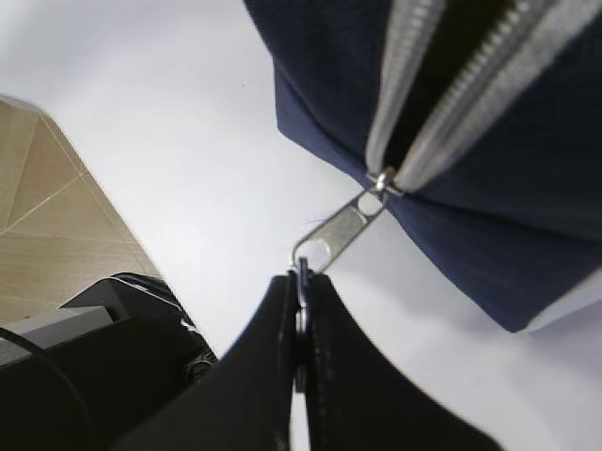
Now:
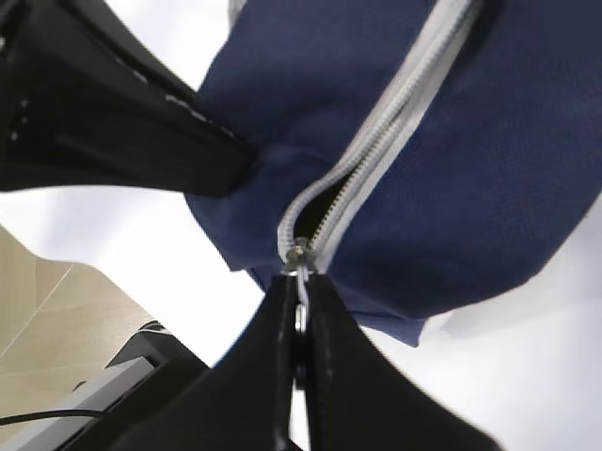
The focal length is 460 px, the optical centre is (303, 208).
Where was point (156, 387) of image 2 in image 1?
[107, 342]
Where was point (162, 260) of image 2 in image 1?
[152, 129]
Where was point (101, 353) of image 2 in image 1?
[58, 292]
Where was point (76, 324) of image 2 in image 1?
[43, 255]
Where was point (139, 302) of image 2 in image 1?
[103, 178]
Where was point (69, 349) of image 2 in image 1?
[27, 279]
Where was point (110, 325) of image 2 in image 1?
[79, 266]
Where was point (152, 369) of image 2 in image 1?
[109, 323]
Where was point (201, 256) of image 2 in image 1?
[211, 136]
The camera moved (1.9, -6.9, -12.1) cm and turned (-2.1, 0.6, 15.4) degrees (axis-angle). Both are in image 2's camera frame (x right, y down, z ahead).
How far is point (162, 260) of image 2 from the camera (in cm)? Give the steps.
In image 1: (152, 129)
Lens distortion: small
With the camera's turn undone = (152, 129) rotated by (2.1, -0.6, -15.4) degrees = (128, 156)
Disparity in y = 156 - 260 = -104 px
Pixels from centre = 156 - 208 = -52 px
Depth = (focal length * move down - pixels from centre * move ahead) / disparity = (460 * (-6.9) - (-52) * (-12.1)) / (-104) = (-3174 - 629.2) / (-104) = -3803.2 / (-104) = 36.6 cm
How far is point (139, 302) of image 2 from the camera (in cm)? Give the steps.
In image 1: (103, 178)
Lens distortion: small
With the camera's turn undone = (103, 178) rotated by (2.1, -0.6, -15.4) degrees = (94, 216)
Disparity in y = 216 - 302 = -86 px
Pixels from centre = 216 - 208 = 8 px
Depth = (focal length * move down - pixels from centre * move ahead) / disparity = (460 * (-6.9) - 8 * (-12.1)) / (-86) = (-3174 - (-96.8)) / (-86) = -3077.2 / (-86) = 35.8 cm
